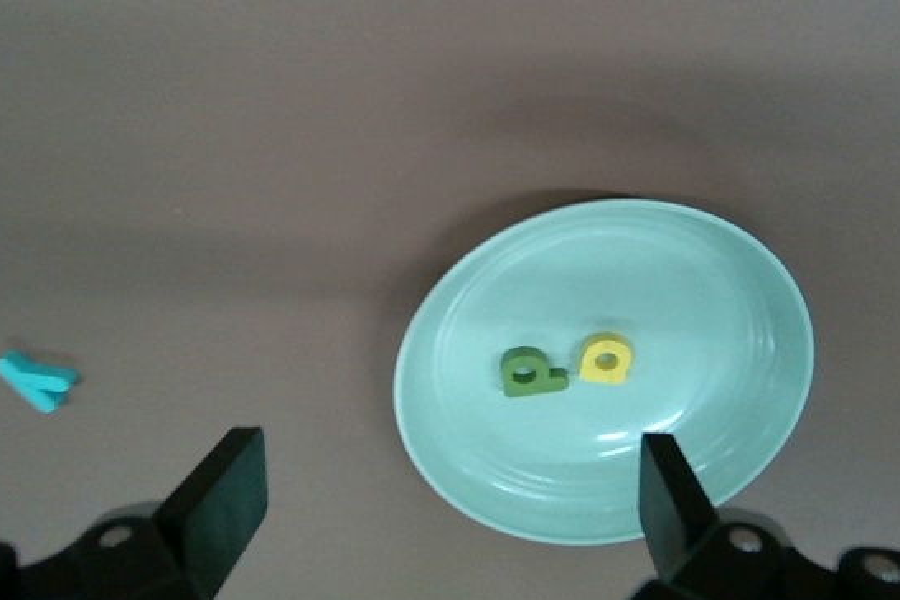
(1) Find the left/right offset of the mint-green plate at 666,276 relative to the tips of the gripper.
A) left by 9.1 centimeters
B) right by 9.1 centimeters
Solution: B
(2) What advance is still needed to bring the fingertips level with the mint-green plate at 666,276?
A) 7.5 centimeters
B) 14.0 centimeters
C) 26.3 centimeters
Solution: B
